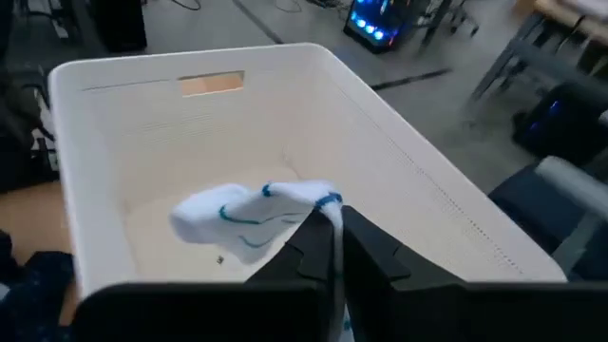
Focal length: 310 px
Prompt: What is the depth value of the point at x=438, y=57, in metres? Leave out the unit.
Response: 3.025

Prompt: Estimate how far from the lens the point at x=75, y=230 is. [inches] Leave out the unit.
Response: 7.0

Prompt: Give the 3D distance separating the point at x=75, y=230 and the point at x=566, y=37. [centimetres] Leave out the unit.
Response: 308.5

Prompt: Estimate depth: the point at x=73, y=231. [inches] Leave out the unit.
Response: 7.0

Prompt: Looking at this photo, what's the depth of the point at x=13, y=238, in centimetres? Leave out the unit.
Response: 36.8

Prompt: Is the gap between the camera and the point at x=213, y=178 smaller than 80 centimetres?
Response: yep

